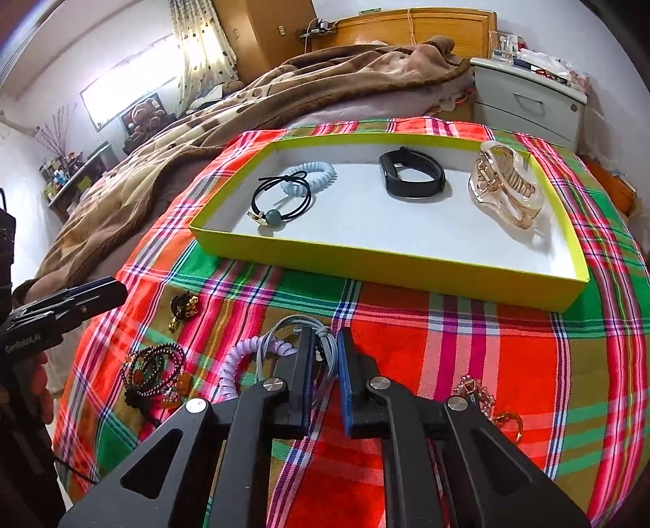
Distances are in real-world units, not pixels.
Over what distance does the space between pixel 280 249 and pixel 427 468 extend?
0.438 ft

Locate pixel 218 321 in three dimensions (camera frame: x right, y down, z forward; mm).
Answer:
(-71, 33, 158)

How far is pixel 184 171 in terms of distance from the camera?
17.03 inches

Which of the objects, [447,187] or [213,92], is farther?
[213,92]

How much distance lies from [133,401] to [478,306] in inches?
9.21

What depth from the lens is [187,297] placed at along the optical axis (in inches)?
6.66

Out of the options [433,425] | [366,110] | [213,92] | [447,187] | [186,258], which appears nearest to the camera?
[433,425]

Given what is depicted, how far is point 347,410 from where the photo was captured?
2.81 inches

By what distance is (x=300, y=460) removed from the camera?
95mm

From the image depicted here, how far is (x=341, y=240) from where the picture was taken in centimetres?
17.5

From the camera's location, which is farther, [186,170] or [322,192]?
[186,170]

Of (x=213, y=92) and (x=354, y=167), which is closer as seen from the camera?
(x=354, y=167)

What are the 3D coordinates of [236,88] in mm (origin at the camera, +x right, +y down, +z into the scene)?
(-809, -1716, 1757)

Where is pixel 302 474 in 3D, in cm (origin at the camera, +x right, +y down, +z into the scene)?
(-1.0, 9.6, 9.0)

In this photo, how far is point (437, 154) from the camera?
0.653 ft

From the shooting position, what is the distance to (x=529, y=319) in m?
0.106

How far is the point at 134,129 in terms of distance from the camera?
4.739ft

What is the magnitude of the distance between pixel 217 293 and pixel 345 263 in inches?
3.87

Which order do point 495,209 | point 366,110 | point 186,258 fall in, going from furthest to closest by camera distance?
point 366,110 > point 186,258 > point 495,209

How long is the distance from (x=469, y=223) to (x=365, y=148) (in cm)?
12.8

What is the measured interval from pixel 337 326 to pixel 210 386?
0.086 metres

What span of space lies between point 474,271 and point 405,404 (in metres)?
0.074

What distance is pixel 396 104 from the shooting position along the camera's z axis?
503mm
